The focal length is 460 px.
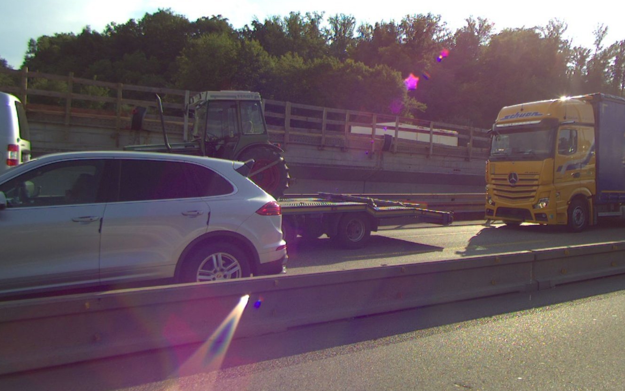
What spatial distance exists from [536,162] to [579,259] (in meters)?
6.58

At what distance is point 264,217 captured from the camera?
17.9 feet

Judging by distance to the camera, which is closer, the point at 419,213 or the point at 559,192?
the point at 419,213

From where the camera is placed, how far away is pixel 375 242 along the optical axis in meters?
9.83

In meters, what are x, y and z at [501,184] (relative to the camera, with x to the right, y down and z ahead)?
(5.76, -0.33, 13.66)

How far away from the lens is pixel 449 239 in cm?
1030

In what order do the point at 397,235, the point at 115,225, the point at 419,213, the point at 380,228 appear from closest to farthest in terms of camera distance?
the point at 115,225, the point at 419,213, the point at 397,235, the point at 380,228

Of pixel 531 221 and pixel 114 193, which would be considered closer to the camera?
pixel 114 193

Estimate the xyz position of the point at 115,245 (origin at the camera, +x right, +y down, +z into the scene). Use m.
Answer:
(-1.94, 0.47, 4.75)

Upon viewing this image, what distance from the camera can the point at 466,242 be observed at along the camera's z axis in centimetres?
1004

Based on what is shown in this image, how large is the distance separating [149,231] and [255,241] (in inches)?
47.3

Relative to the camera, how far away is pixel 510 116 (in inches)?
534

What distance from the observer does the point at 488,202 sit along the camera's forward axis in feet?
46.6

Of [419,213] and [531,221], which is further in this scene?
[531,221]

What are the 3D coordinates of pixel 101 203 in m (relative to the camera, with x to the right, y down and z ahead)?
(-2.07, 0.07, 4.72)

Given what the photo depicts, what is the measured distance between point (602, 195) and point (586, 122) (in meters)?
2.30

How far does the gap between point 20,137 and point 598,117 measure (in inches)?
573

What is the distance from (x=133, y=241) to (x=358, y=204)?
17.7ft

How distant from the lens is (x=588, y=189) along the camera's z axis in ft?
43.9

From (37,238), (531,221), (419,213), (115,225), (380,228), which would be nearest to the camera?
(37,238)

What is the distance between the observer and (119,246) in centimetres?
474

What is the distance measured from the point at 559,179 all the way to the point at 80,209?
12315 millimetres

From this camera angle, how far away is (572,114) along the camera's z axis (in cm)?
1288
